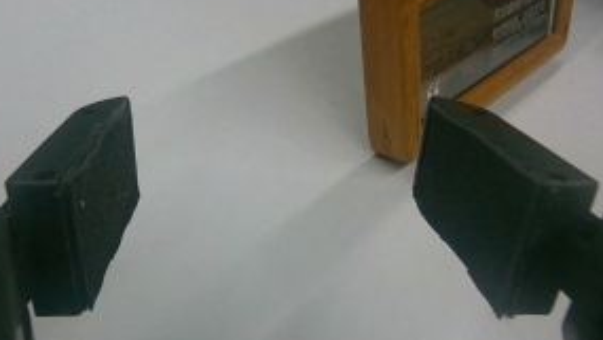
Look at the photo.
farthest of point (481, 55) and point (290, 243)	Point (481, 55).
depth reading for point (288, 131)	220 millimeters.
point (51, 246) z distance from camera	71 millimeters.
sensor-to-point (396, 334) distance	163 millimeters.
